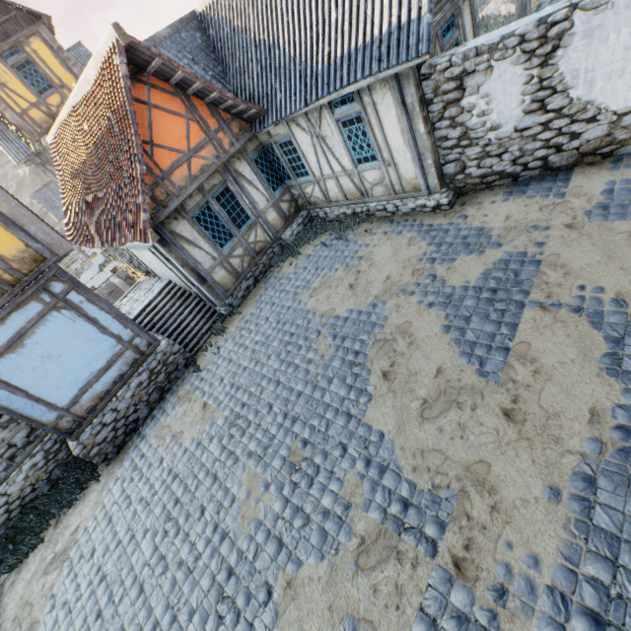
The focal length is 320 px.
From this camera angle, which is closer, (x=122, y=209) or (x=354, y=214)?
(x=122, y=209)

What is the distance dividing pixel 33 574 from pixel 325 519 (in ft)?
23.6

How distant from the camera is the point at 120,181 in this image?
25.4ft

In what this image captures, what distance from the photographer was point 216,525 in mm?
5523

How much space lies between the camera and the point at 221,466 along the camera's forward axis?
629 centimetres

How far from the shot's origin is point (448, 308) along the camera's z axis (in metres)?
6.10

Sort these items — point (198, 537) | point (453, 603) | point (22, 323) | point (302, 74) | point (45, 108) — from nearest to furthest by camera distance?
1. point (453, 603)
2. point (198, 537)
3. point (22, 323)
4. point (302, 74)
5. point (45, 108)

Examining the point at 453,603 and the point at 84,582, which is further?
the point at 84,582

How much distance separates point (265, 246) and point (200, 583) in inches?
337

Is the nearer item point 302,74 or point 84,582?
point 84,582

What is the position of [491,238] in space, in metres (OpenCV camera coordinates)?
(3.74, -1.65, 6.71)

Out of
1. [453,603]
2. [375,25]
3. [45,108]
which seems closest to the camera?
[453,603]

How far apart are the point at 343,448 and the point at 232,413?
2951 mm

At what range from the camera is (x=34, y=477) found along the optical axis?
827 cm

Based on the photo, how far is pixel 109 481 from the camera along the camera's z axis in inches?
300

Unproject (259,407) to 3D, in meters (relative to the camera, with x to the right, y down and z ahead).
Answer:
(-1.20, 1.99, 6.81)

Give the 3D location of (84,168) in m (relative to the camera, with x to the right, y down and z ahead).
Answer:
(-7.03, -4.48, 9.59)

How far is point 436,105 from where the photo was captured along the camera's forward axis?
266 inches

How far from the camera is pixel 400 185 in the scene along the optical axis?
832cm

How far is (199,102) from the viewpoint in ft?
25.8

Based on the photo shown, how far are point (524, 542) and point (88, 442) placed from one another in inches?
348

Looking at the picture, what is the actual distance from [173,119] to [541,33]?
7575 millimetres

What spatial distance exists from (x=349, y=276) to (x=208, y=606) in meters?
6.89
